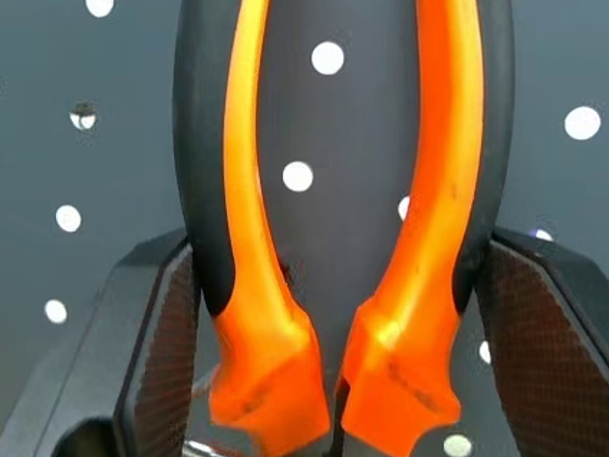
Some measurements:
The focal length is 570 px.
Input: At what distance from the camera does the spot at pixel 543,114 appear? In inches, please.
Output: 4.1 in.
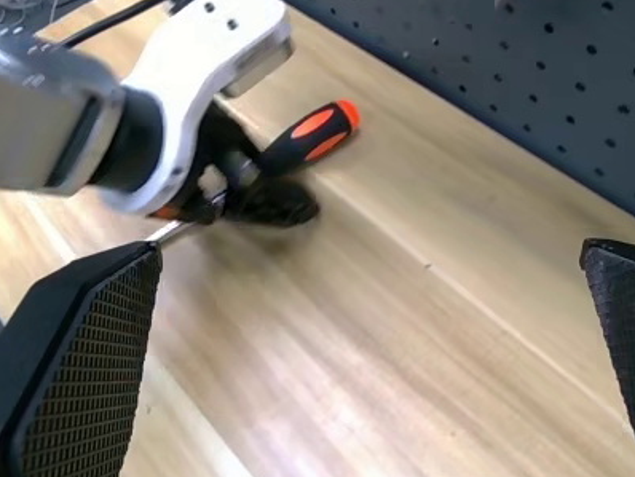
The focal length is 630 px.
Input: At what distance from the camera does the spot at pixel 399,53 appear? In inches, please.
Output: 16.5 in.
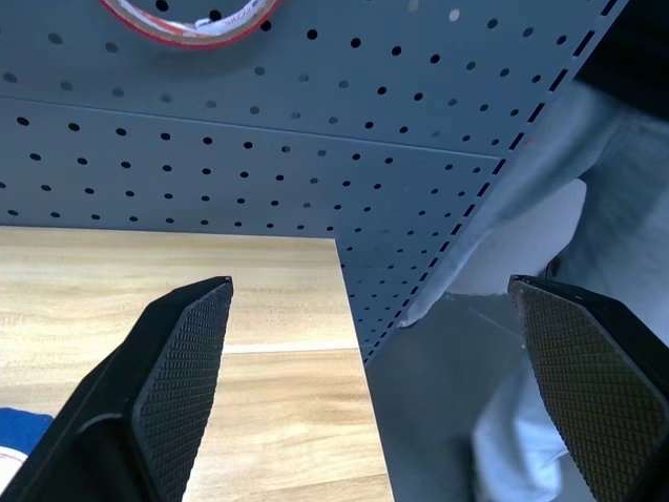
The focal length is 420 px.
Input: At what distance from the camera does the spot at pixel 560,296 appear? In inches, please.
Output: 3.4 in.
